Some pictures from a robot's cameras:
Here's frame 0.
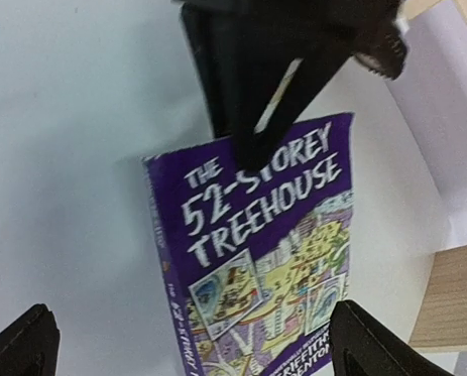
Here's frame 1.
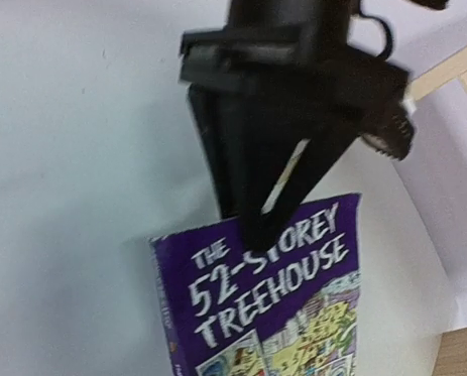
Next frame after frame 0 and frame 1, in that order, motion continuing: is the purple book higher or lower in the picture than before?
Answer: Lower
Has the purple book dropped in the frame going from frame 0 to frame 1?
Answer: Yes
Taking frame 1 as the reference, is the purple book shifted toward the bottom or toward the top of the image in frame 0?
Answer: Toward the top
